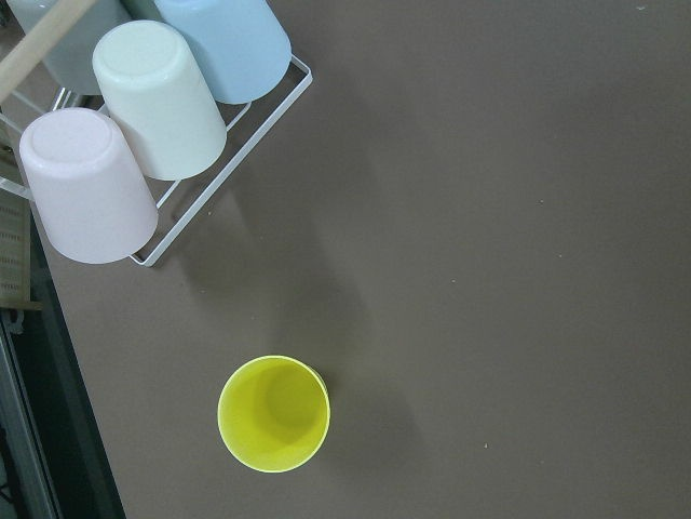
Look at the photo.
distance between pixel (468, 426) and pixel (448, 75) (millimeters) = 301
depth at pixel (247, 154) (millimeters) = 450
pixel (420, 269) depth from viewpoint (millimeters) = 425
pixel (559, 204) distance to camera (millimeters) = 424
pixel (85, 119) observed depth (millimeters) = 300
real distance pixel (247, 154) to pixel (85, 119) (millimeters) = 165
depth to pixel (679, 43) (millimeters) = 435
